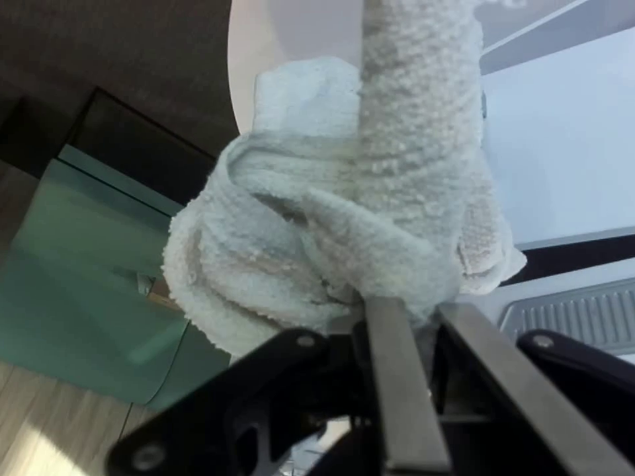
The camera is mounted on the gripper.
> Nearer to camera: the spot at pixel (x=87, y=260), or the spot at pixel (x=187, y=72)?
spot at pixel (x=187, y=72)
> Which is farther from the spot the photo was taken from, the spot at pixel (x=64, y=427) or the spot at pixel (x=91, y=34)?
spot at pixel (x=64, y=427)
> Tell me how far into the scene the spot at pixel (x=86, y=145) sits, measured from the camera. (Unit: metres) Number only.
1.93
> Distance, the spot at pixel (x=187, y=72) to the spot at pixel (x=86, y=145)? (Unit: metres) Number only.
0.62
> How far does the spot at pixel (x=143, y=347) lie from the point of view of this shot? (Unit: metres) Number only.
1.95
